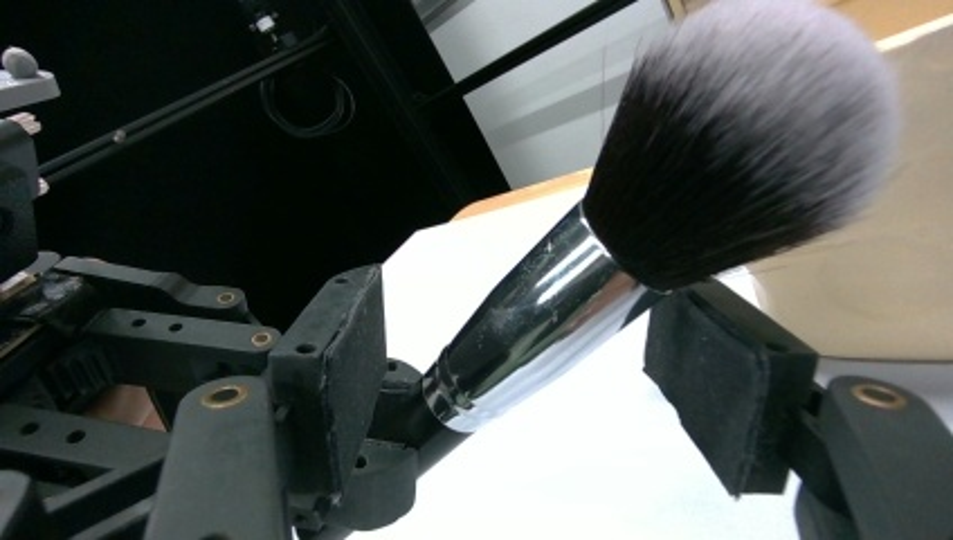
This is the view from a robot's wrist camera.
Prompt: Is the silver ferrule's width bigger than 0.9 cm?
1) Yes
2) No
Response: 1

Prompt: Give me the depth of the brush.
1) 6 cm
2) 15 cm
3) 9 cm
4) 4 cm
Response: 1

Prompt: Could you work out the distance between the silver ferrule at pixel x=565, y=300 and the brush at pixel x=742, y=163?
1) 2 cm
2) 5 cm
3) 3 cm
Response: 3

